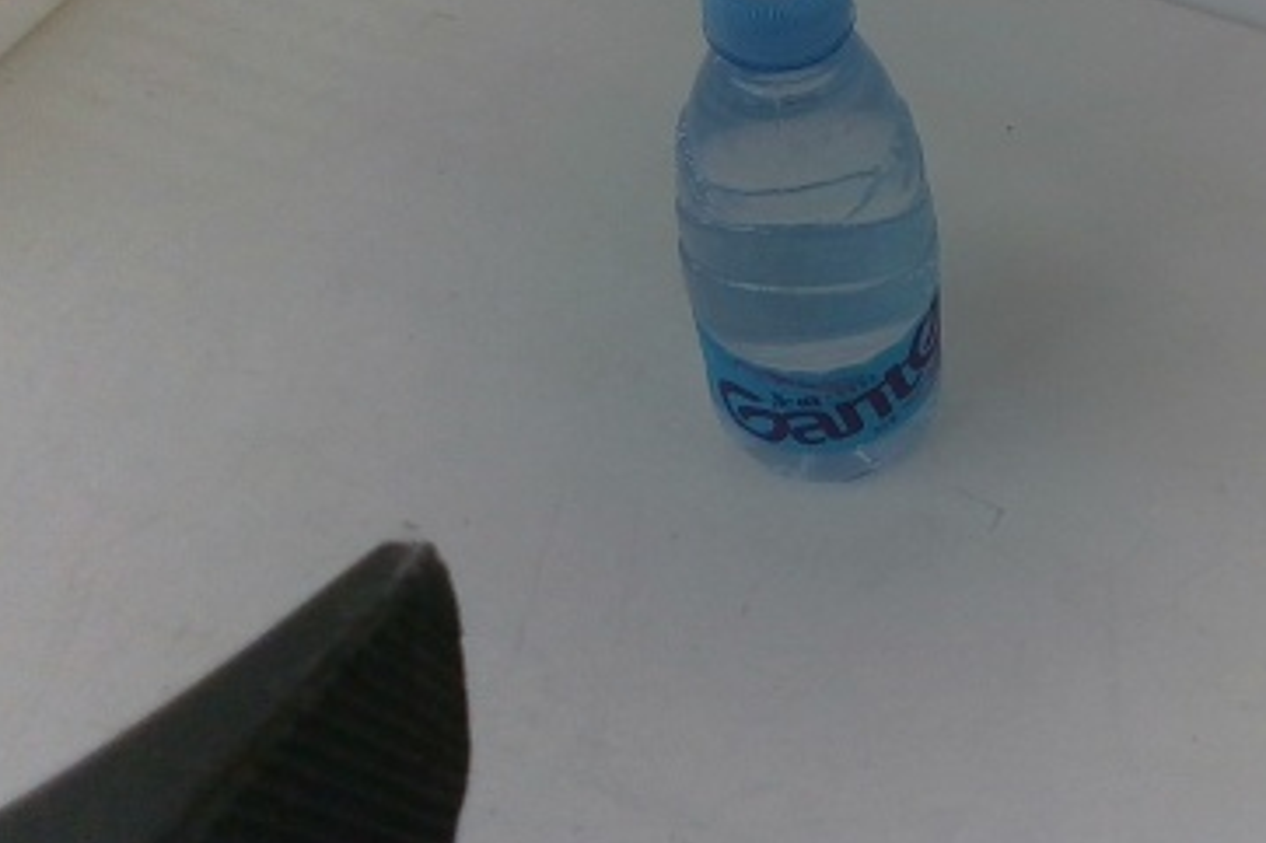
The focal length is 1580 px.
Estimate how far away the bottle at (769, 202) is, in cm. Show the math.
Actual size ≈ 6.1 cm
Edge pixels: (678, 207), (930, 195)
Apparent size = √((930 − 678)² + (207 − 195)²) = 252 px
Depth = focal length × actual size ÷ apparent size = 1580 × 6.1 ÷ 252 = 38.2 cm
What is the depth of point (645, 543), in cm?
43.7
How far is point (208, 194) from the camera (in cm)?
51.5
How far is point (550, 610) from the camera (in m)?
0.425
